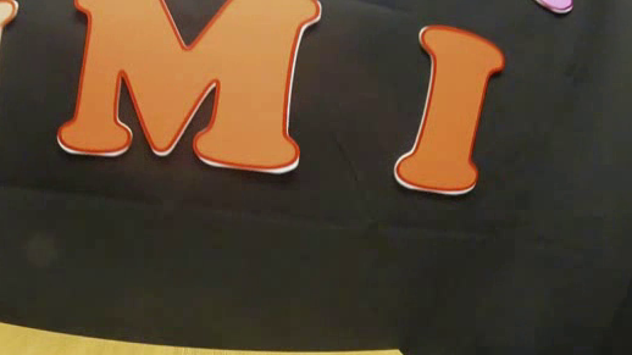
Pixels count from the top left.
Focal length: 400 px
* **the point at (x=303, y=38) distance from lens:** 53.5 cm
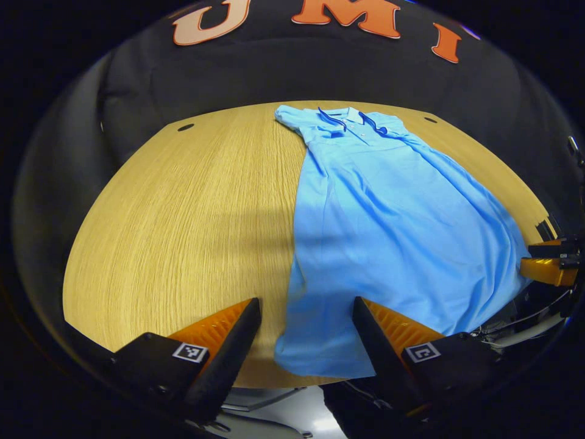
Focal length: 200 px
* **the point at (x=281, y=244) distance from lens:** 19.1 cm
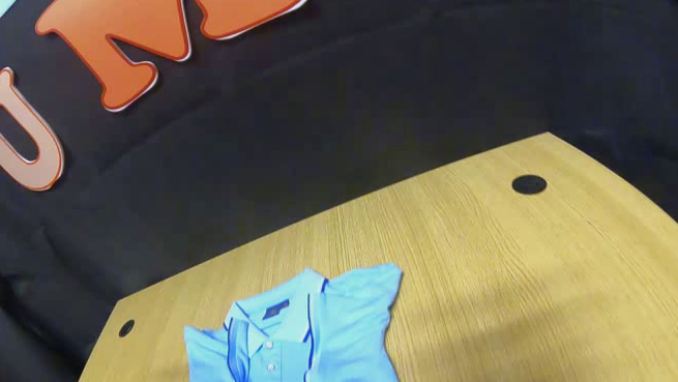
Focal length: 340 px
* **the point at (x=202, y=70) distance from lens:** 42.5 cm
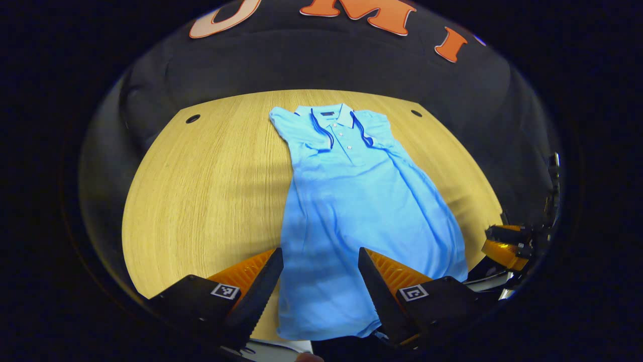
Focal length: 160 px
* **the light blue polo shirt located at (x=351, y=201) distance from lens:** 26.1 cm
